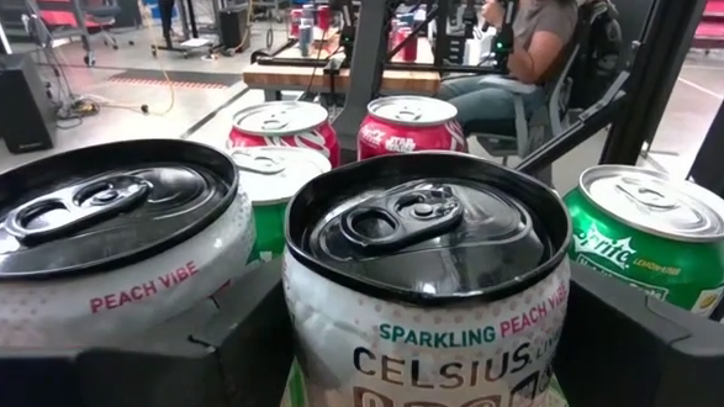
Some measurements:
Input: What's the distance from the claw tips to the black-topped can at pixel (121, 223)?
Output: 0.070 m.
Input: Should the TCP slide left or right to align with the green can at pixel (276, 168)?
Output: Left.
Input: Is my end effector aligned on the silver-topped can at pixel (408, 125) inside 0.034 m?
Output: Yes.
